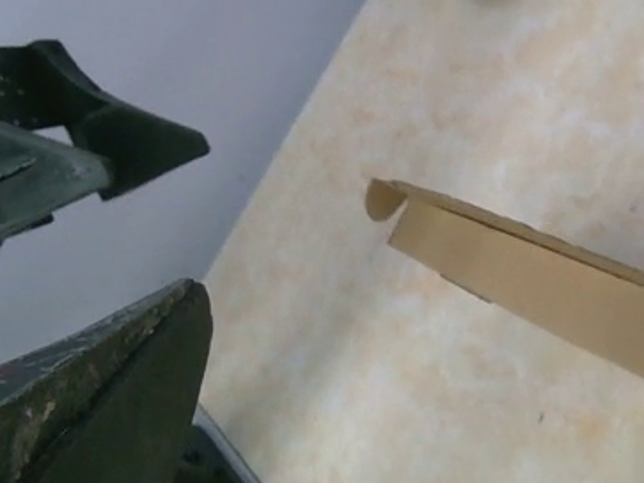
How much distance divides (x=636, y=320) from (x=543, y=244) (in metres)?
0.06

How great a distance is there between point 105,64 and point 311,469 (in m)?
0.48

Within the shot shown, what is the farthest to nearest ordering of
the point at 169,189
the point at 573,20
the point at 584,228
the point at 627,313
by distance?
the point at 169,189
the point at 573,20
the point at 584,228
the point at 627,313

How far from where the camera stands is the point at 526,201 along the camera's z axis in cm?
54.4

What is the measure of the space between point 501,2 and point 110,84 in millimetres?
421

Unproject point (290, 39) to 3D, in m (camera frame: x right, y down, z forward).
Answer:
(-0.035, -0.238, 0.912)

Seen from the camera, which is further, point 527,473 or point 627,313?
point 527,473

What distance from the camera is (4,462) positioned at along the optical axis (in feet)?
0.29

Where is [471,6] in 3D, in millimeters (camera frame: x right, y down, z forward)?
(143, -226, 712)

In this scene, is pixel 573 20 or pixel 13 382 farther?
pixel 573 20

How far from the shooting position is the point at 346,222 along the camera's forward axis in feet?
2.36

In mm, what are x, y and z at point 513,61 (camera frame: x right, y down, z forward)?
(162, -153, 627)

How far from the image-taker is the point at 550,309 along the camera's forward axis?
313 millimetres

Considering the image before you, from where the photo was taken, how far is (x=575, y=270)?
1.002ft

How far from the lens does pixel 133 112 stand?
0.46 metres

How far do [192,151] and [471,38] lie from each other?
1.134ft

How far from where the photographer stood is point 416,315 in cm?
59.1

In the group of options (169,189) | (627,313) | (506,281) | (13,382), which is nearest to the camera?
(13,382)

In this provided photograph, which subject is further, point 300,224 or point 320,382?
point 300,224

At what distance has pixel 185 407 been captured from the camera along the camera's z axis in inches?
5.57

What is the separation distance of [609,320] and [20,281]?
71.9 cm

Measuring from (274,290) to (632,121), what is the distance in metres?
0.40

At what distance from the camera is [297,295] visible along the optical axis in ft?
2.40
